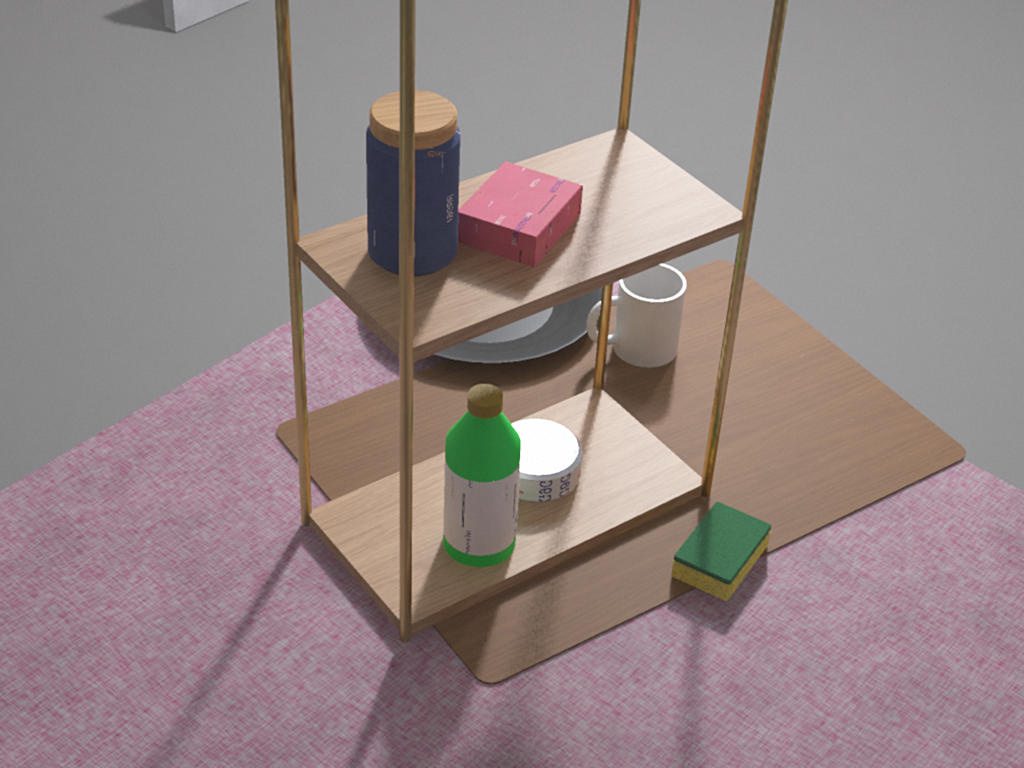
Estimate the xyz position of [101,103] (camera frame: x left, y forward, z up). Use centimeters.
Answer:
(81.3, 338.9, 55.5)

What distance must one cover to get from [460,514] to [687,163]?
1939 mm

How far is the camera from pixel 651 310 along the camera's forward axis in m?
1.724

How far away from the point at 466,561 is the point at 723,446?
1.022ft

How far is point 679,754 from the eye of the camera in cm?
138.8

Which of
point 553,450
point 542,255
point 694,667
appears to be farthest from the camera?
point 553,450

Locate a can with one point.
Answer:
(547,460)

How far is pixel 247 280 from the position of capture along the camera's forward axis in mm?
2955

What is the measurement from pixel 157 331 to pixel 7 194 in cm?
51.5

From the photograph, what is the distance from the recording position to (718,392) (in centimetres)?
154.2

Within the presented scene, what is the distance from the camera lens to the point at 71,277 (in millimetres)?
2940

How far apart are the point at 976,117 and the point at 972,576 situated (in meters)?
2.126

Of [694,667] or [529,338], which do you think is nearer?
[694,667]

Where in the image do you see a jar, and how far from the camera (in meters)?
(429, 182), 1.282 meters

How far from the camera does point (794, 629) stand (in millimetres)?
1500

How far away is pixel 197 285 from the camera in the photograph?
2.938 metres

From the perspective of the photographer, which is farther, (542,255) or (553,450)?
(553,450)

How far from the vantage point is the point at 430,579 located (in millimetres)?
1505

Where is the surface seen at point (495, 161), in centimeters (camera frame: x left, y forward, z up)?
(3.2, 328.4, 42.7)
